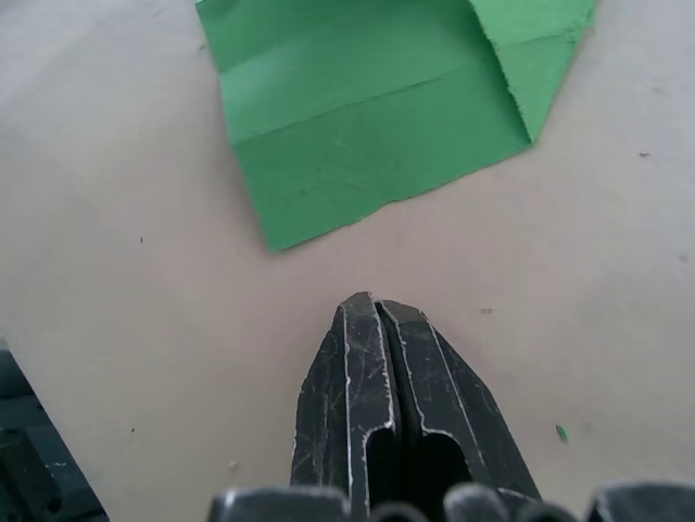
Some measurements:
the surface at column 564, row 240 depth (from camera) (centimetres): 10
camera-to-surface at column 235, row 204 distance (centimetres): 13
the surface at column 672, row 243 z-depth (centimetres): 10
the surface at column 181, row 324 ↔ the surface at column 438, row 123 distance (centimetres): 9
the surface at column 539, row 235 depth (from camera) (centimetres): 10
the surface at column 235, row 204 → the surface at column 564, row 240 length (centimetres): 9
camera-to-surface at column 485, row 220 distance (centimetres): 11
